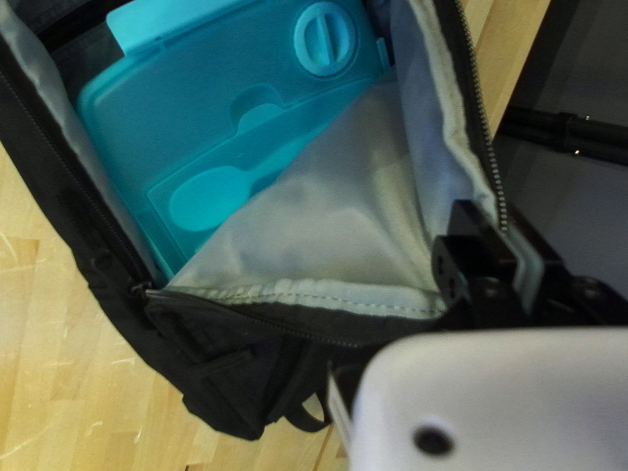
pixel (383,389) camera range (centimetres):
7.2
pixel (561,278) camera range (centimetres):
11.9
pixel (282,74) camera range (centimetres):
27.2
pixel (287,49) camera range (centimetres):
26.7
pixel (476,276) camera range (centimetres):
12.2
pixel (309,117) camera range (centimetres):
28.8
